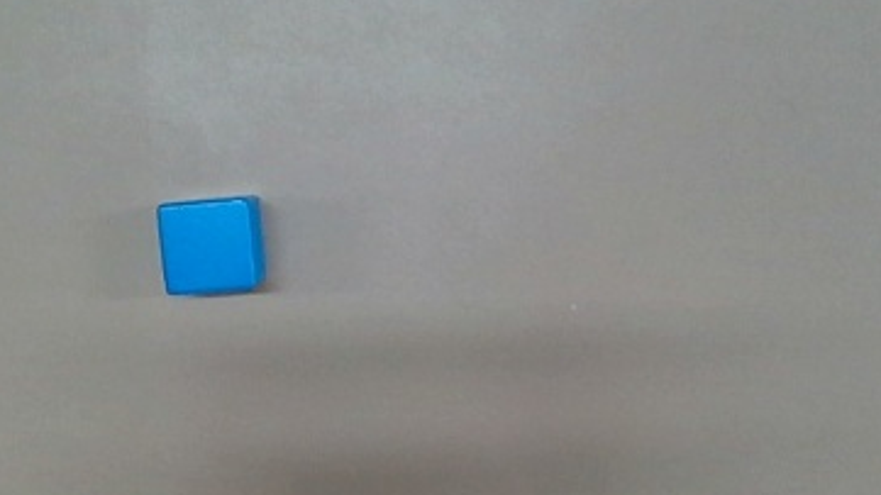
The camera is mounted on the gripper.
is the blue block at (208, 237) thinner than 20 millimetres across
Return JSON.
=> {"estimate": false}
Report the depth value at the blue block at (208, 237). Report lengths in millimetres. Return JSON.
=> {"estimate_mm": 511}
